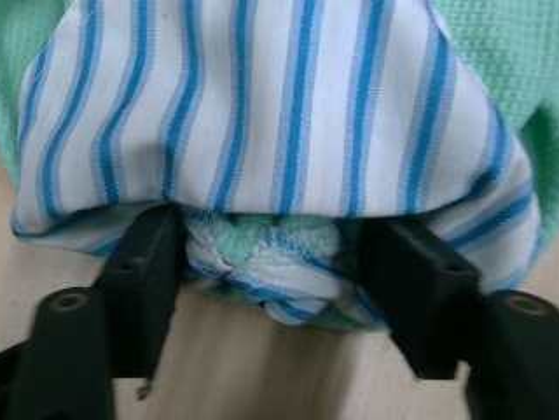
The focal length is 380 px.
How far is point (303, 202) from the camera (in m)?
0.075
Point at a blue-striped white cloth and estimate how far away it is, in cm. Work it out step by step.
Position in the image: (276, 107)
Edge pixels: (21, 161), (528, 161)
Apparent size = 528 - 21 = 507 px
Actual size ≈ 10.8 cm
Distance from the camera = focal length × actual size / apparent size = 380 × 10.8 / 507 = 8.1 cm
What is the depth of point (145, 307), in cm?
6.8
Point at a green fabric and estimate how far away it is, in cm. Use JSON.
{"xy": [516, 37], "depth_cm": 8.0}
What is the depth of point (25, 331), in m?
0.109
